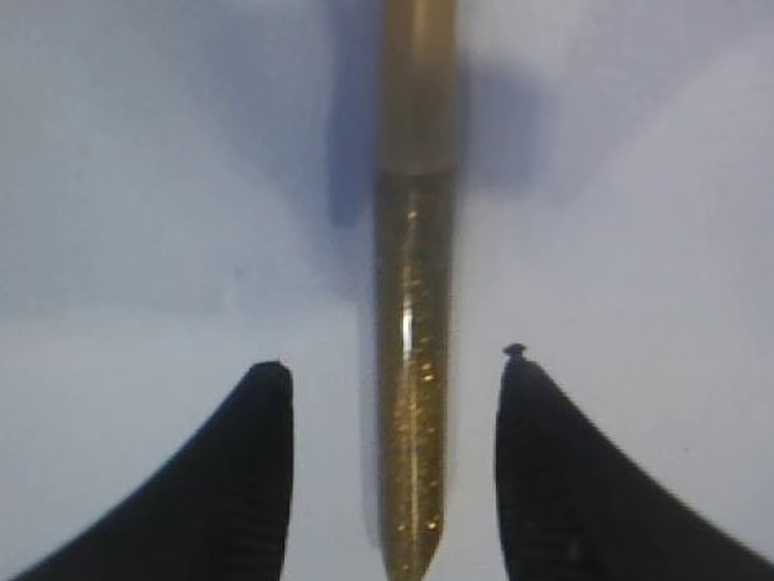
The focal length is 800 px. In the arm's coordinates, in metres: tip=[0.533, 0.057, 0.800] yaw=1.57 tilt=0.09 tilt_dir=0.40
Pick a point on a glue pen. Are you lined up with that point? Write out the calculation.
Glue pen: pixel (415, 301)
Spot straight below the gripper: (391, 329)
Offset right in the picture: about 0.004 m
Offset up in the picture: about 0.005 m
Picture right, in the arm's axes = (cos(yaw), sin(yaw)) = (cos(1.57), sin(1.57)) = (0.001, 1.000)
Picture up, in the arm's axes = (-sin(yaw), cos(yaw)) = (-1.000, 0.001)
Move = offset right * picture right + offset up * picture up = 0.004 * (0.001, 1.000) + 0.005 * (-1.000, 0.001) = (-0.005, 0.004) m
Target = tip + move = (0.533, 0.057) + (-0.005, 0.004) = (0.528, 0.061) m
Length of the move = sqrt((-0.005)^2 + 0.004^2) = 0.006 m
Lined up (within 0.02 m)? 0.006 < 0.02, so yes
